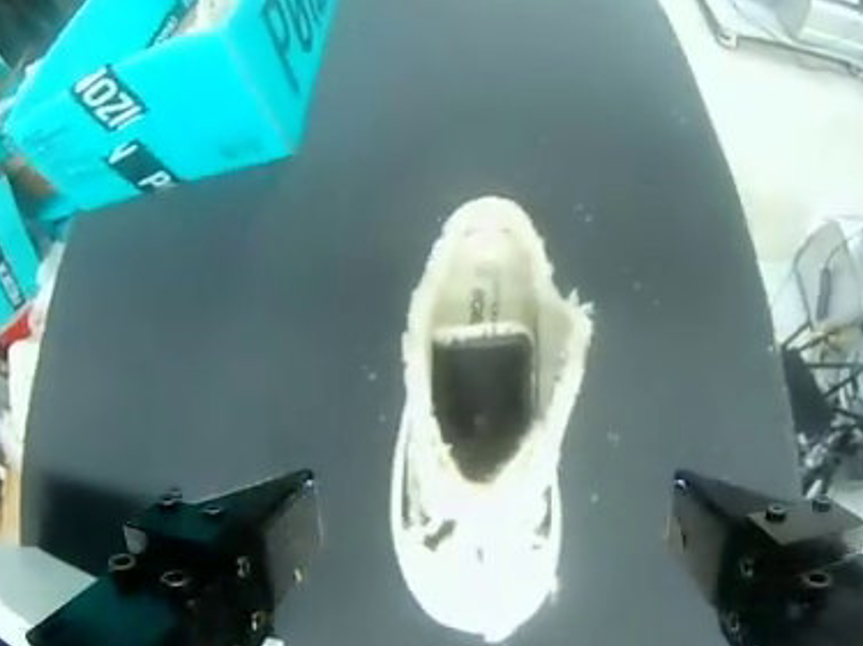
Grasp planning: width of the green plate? Green plate not found
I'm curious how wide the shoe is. 7.3 cm
